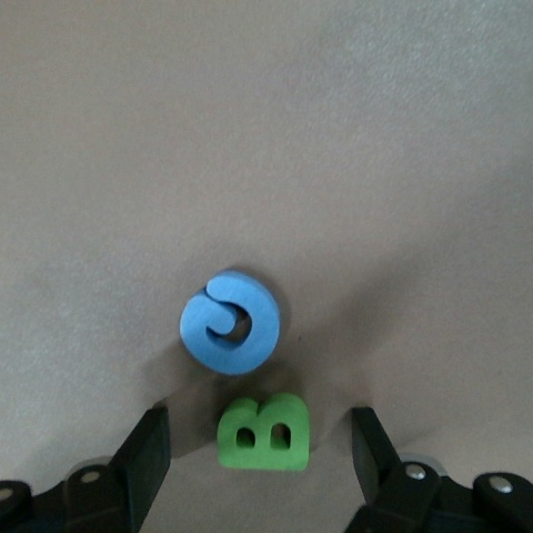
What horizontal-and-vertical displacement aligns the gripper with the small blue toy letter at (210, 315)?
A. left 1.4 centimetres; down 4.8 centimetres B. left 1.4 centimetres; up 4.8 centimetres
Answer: B
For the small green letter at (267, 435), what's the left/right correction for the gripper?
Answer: right 0.4 centimetres
